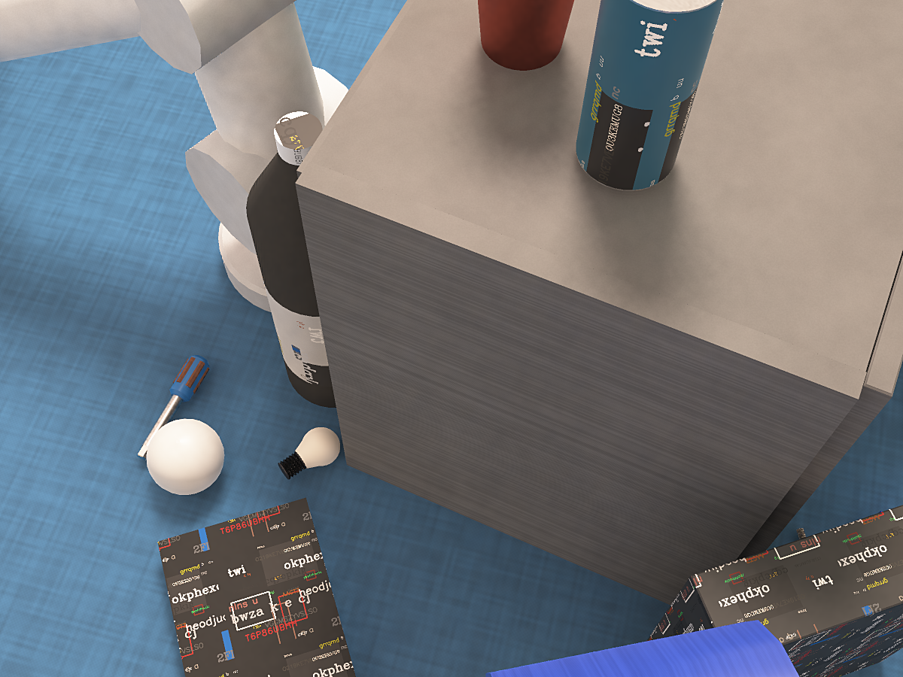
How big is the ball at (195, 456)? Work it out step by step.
Physical size: about 5.9 cm
Edges: (147, 456), (223, 456)
Size in pixels = 223 - 147 = 76 px
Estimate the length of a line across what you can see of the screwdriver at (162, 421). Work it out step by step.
Physical size: about 9.8 cm
Edges: (140, 458), (202, 357)
Size in pixels = sqrt((202 - 140)^2 + (458 - 357)^2) = 119 px
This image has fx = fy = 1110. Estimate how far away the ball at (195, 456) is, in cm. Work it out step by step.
Depth = focal length * physical size / size in pixels = 1110 * 5.9 / 76 = 86.2 cm
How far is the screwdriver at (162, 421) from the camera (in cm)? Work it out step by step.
Depth = focal length * physical size / size in pixels = 1110 * 9.8 / 119 = 91.4 cm
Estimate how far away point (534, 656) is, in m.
0.847
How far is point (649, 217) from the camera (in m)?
0.576
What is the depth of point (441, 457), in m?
0.816
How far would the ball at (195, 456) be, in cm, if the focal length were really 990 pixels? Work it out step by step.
Depth = focal length * physical size / size in pixels = 990 * 5.9 / 76 = 76.9 cm
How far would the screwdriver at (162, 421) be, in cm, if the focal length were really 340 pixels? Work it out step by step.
Depth = focal length * physical size / size in pixels = 340 * 9.8 / 119 = 28.0 cm
